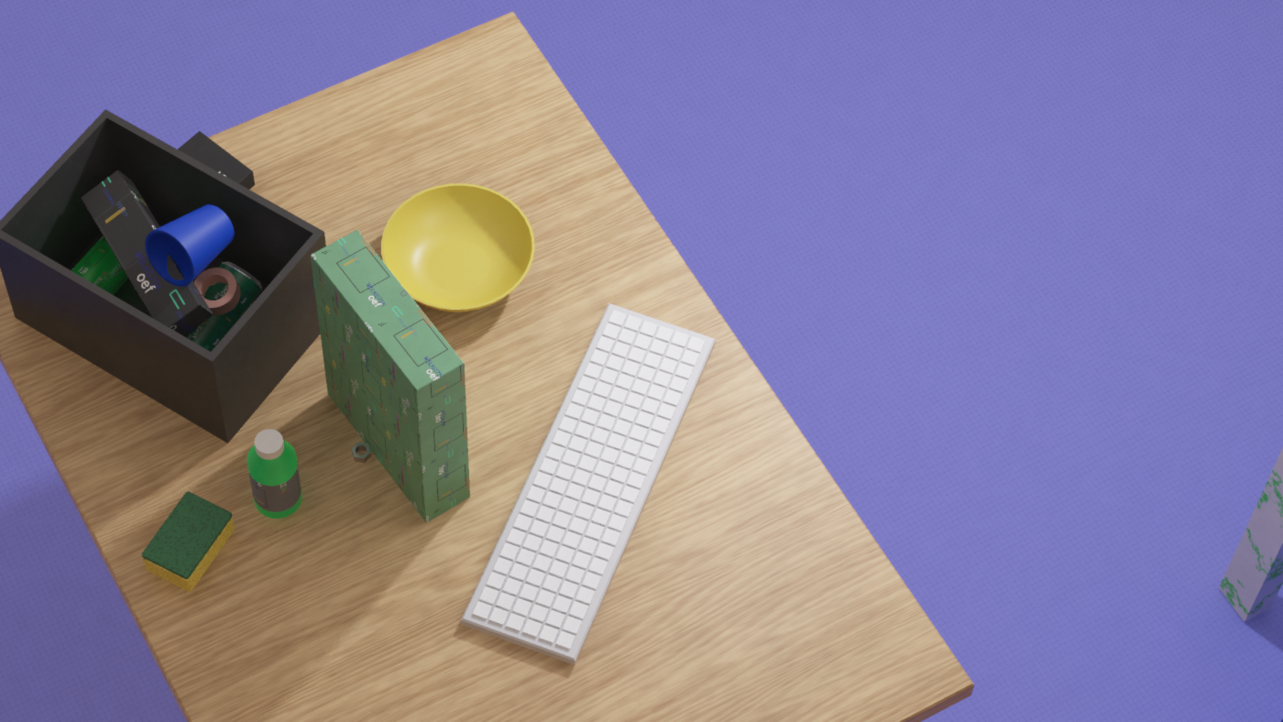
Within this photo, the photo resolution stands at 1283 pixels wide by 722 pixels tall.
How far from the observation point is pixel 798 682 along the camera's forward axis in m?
2.873

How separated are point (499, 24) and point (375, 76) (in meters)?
0.170

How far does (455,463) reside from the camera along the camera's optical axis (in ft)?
9.506

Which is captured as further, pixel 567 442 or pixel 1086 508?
pixel 1086 508

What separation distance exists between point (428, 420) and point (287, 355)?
0.308m

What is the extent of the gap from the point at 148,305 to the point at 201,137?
1.003 ft

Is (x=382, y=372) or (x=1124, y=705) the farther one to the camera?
(x=1124, y=705)

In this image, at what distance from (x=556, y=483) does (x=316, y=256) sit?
380 mm

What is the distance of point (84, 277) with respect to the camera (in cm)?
305.0

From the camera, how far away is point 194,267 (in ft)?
9.599

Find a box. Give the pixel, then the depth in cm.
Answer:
[392,375], 277.4 cm

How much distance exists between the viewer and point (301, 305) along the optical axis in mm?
2997

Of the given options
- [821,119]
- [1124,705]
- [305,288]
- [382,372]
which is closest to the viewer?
[382,372]

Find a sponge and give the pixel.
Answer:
(188, 541)

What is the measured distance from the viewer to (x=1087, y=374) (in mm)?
4172

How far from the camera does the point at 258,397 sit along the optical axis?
3019mm

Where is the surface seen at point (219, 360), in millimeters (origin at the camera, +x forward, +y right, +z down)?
(2877, -446, 0)

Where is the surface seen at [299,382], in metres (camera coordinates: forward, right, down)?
(3.051, -0.384, 0.024)

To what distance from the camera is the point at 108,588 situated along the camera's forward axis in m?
3.923
